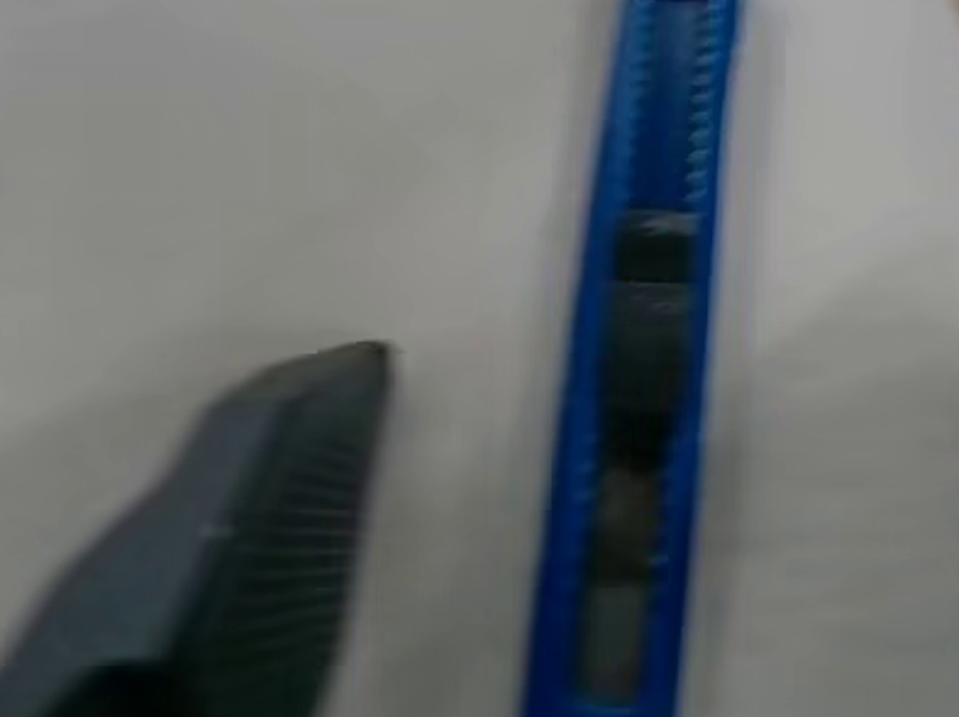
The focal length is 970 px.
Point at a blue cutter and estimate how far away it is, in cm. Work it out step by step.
Pixel: (599, 710)
Edges: (566, 359), (702, 373)
Size in pixels = sqrt((702 - 566)^2 + (373 - 359)^2) = 137 px
True size ≈ 1.3 cm
Distance from the camera = focal length * true size / size in pixels = 970 * 1.3 / 137 = 9.2 cm
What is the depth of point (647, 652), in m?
0.085
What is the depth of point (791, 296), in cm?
10.3
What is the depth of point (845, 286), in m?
0.104
